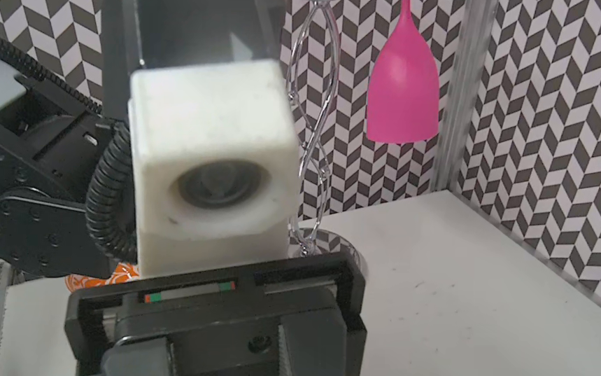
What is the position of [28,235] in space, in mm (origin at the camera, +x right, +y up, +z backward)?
(-125, -21, -199)

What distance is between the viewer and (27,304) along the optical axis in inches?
21.42

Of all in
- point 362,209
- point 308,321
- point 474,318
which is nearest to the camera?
point 308,321

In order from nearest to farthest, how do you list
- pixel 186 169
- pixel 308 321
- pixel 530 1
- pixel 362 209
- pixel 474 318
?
pixel 186 169, pixel 308 321, pixel 474 318, pixel 530 1, pixel 362 209

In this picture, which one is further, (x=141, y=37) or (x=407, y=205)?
(x=407, y=205)

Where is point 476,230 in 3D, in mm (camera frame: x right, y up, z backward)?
(269, -71, -781)

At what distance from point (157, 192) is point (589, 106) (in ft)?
2.123

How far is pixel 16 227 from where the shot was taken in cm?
19.7

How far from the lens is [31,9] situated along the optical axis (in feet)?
1.775

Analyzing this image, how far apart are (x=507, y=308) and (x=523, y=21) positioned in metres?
0.353

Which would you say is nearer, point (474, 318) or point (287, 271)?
point (287, 271)

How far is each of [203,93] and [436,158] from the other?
0.799 metres

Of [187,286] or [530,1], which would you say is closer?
[187,286]

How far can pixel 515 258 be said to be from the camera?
739 millimetres

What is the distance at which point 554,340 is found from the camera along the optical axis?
587 mm

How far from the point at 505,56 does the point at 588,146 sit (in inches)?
6.90

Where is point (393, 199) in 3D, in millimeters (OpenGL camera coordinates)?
(156, -27, -852)

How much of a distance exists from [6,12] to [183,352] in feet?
1.797

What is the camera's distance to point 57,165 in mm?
198

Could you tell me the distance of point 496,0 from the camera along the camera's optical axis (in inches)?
29.34

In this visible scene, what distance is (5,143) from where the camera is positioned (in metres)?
0.187

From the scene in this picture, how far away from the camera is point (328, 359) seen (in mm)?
139

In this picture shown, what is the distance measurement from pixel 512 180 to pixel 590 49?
186 millimetres
